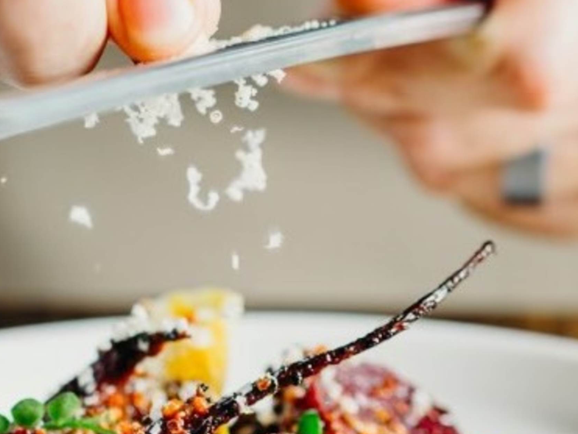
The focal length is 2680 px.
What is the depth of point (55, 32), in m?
0.499
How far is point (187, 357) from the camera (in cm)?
57.1
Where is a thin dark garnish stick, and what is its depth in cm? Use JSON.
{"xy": [330, 358], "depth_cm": 51.9}
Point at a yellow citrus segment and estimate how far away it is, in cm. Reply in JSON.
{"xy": [203, 334], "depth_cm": 57.7}
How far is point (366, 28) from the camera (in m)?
0.478
